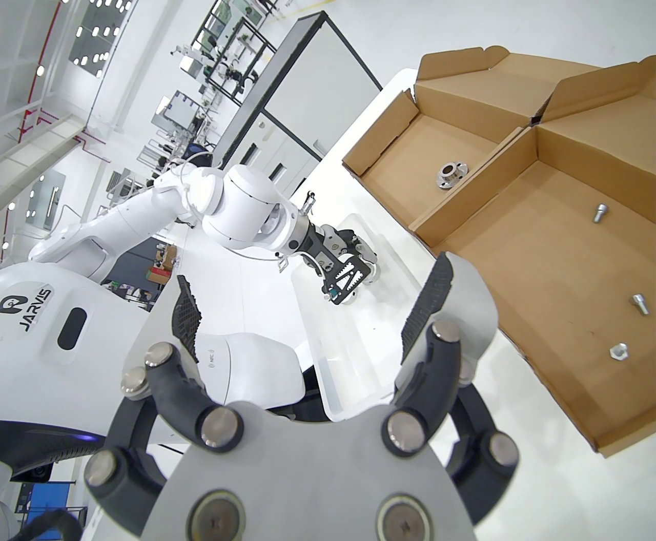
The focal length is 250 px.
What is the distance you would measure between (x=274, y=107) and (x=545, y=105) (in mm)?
863

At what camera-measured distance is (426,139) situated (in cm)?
52.3

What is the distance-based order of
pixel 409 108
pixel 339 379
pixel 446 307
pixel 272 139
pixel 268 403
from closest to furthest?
pixel 446 307
pixel 339 379
pixel 268 403
pixel 409 108
pixel 272 139

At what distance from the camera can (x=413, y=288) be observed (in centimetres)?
42.0

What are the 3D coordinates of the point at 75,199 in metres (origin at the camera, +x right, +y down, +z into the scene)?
(-4.997, -1.353, 5.030)

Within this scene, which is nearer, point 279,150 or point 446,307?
point 446,307

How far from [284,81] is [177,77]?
5.581 metres

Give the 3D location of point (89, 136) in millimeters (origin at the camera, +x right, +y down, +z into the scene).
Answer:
(-4654, -2663, 4925)

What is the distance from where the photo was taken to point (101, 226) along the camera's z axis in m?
0.448

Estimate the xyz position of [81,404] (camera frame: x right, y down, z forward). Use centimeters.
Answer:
(-30.4, 18.7, 31.0)

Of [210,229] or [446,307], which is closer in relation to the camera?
[446,307]

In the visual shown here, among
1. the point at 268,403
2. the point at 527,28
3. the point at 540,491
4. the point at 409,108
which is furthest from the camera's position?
the point at 527,28

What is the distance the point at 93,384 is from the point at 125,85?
668.4cm

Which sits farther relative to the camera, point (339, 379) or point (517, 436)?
point (339, 379)

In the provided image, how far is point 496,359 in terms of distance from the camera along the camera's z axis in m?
0.299

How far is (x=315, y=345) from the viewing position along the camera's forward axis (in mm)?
425

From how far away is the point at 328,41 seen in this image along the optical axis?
81.2cm

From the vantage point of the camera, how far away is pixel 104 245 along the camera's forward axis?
1.505ft

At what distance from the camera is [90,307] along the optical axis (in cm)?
37.8

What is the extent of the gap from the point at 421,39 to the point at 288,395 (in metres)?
2.644

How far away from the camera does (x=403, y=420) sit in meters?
0.056

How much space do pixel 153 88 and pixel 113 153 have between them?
1.651 meters

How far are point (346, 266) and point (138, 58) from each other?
6674 millimetres
